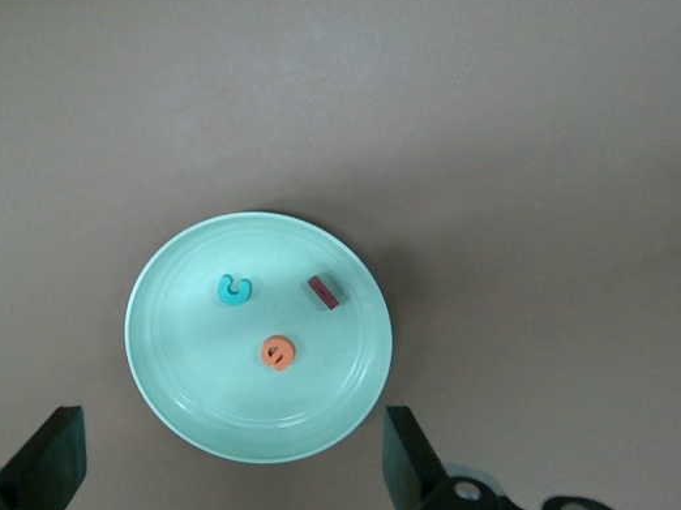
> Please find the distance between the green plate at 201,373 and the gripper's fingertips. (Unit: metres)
Around 0.243 m to the green plate at 201,373.
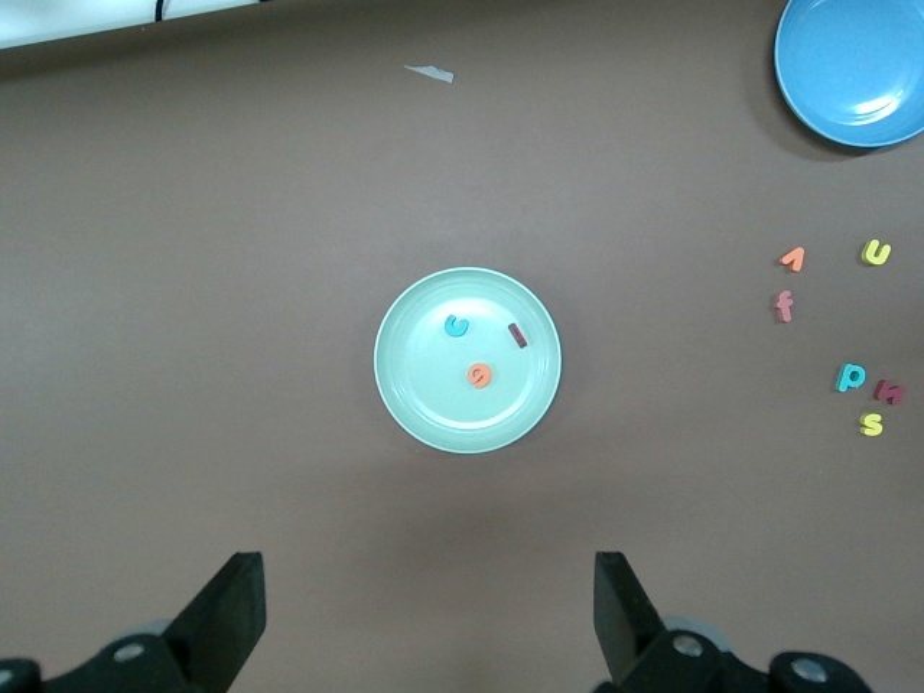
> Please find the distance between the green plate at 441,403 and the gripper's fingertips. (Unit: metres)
Around 0.446 m to the green plate at 441,403.
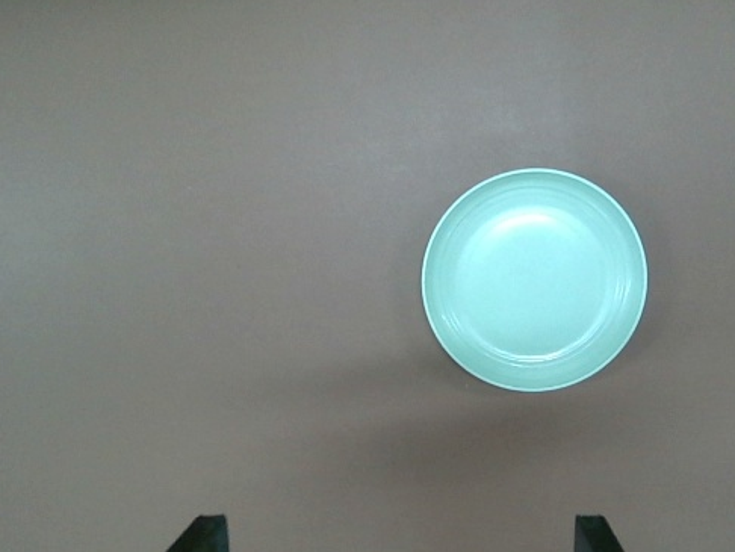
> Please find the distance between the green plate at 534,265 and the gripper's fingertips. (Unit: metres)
Around 0.393 m to the green plate at 534,265.
